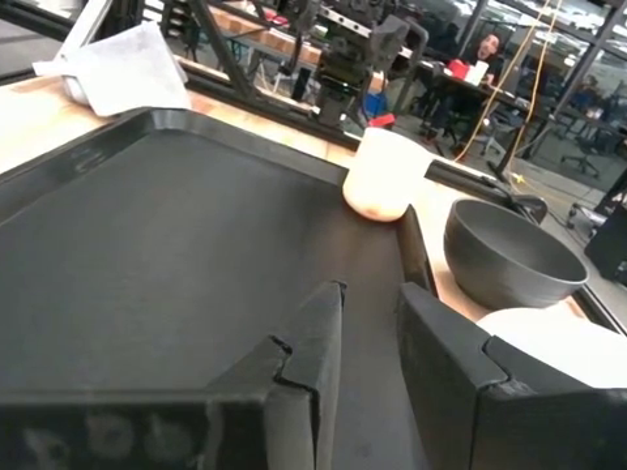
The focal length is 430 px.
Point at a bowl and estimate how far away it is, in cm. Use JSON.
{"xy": [515, 268], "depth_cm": 38.6}
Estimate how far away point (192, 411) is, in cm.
3.6
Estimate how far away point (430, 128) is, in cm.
460.1
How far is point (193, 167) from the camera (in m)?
0.469
